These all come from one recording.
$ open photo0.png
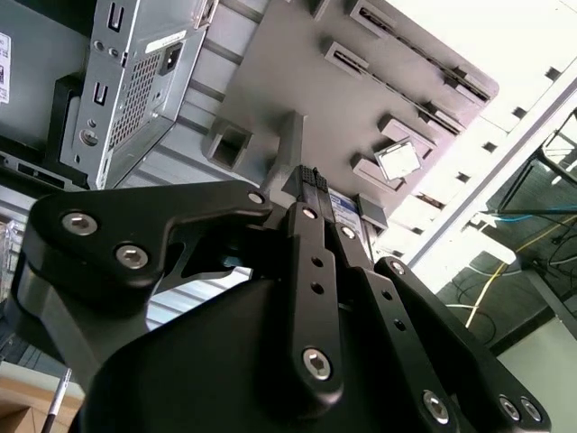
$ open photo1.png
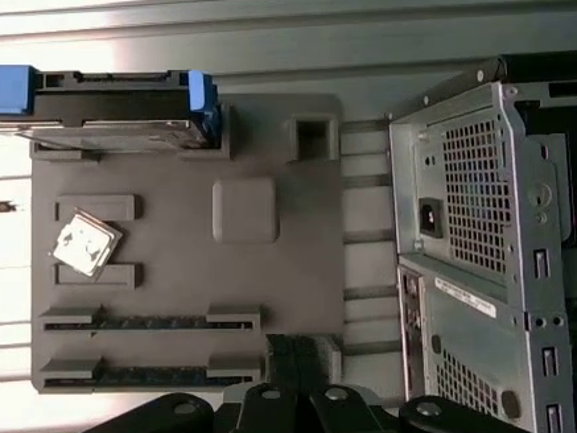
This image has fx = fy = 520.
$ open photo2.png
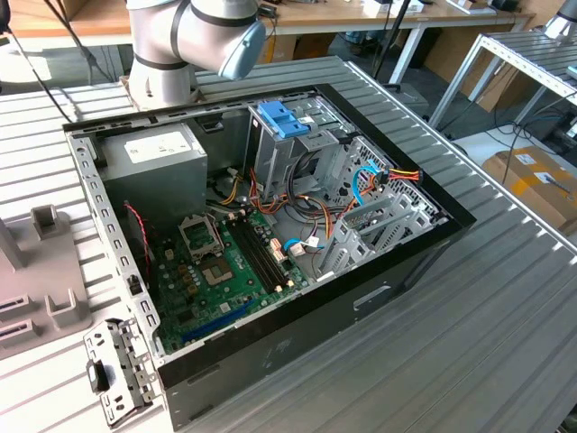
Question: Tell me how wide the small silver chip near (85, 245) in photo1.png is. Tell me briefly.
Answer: Something like 3.7 centimetres.

